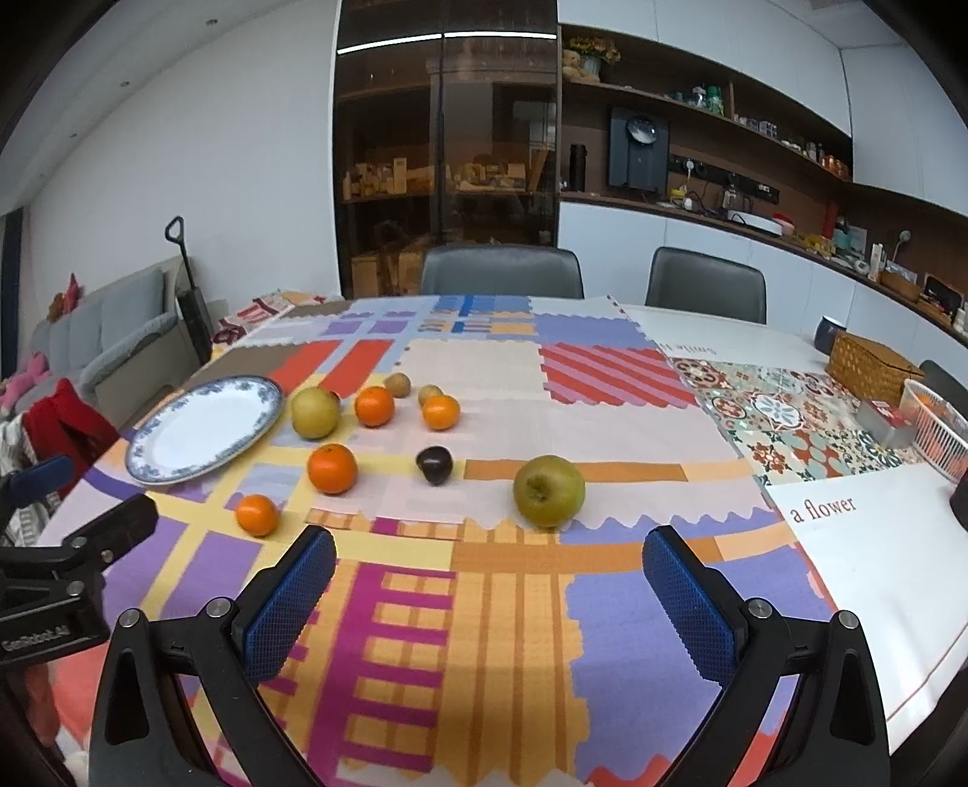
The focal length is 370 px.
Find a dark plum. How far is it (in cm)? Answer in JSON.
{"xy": [434, 465], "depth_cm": 27.6}
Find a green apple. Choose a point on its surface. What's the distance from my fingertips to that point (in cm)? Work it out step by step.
Where the fingertips would meet: at (493, 520), depth ≈ 12.9 cm
Green apple: at (549, 491), depth ≈ 23.2 cm
Forward = object depth − fingertip depth = 23.2 − 12.9 = 10.3 cm
Right of the fingertips ≈ 3.7 cm
Down from the fingertips ≈ 1.0 cm
Distance = √(forward² + right² + down²) = √(10.3² + 3.7² + 1.0²) = 11.0 cm
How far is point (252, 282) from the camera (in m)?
1.58
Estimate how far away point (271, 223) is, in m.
1.42
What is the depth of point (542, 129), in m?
1.07
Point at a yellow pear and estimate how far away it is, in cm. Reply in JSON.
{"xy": [315, 412], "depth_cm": 30.9}
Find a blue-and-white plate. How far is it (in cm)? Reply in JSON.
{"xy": [206, 427], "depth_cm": 33.3}
